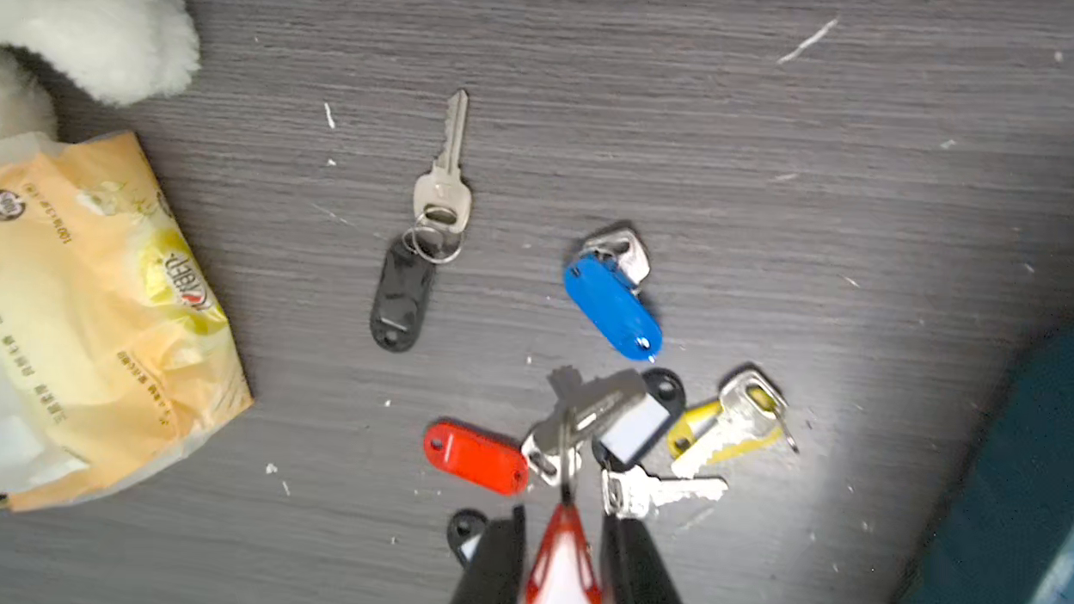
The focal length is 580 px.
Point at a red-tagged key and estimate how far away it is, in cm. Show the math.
Position in the image: (466, 453)
Edge pixels: (424, 435), (528, 476)
Apparent span = √((528 - 424)² + (476 - 435)²) = 112 px
Actual span ≈ 4.9 cm
Depth = focal length × actual span / apparent span = 580 × 4.9 / 112 = 25.4 cm
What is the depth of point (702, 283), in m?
0.229
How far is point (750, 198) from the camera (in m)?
0.220
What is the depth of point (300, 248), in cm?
24.9
